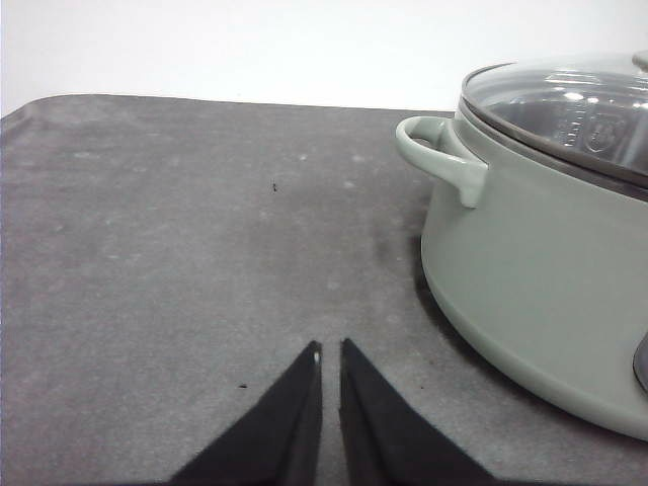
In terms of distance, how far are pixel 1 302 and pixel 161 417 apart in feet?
0.50

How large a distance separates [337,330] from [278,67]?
506mm

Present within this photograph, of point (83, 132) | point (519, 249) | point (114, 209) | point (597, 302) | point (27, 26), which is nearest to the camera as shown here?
point (597, 302)

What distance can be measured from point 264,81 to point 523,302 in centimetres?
57.8

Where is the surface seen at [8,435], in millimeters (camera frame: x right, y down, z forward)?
(-160, 94, 223)

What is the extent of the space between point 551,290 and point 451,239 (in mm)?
69

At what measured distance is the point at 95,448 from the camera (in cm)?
22.2

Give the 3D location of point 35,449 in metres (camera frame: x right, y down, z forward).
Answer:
(-0.143, 0.098, 0.219)

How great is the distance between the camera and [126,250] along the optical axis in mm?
360

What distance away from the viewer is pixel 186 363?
26.8 centimetres

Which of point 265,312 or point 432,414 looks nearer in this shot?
point 432,414

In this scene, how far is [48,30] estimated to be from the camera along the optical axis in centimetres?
63.3

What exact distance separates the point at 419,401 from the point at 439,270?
0.258ft

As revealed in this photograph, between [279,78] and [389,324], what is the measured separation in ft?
1.66

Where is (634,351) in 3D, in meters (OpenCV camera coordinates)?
(0.127, 0.047, 0.197)

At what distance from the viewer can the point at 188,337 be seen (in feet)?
0.94

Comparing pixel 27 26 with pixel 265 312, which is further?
pixel 27 26

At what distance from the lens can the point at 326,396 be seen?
9.97 inches

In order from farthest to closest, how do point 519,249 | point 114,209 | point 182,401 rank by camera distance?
point 114,209, point 182,401, point 519,249

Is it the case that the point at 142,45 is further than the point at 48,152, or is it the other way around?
the point at 142,45

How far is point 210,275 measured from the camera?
340 millimetres

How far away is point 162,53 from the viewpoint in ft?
2.17

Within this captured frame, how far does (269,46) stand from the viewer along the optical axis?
66.7 cm
